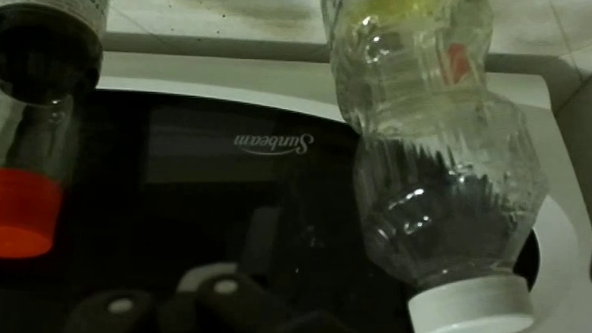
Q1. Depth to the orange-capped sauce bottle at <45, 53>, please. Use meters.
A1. Approx. 0.237m

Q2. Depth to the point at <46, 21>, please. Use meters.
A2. Approx. 0.238m

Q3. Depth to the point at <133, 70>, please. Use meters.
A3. Approx. 0.347m

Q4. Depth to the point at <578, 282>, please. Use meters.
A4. Approx. 0.321m

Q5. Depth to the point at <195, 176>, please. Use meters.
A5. Approx. 0.331m

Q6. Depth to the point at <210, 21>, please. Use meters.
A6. Approx. 0.365m

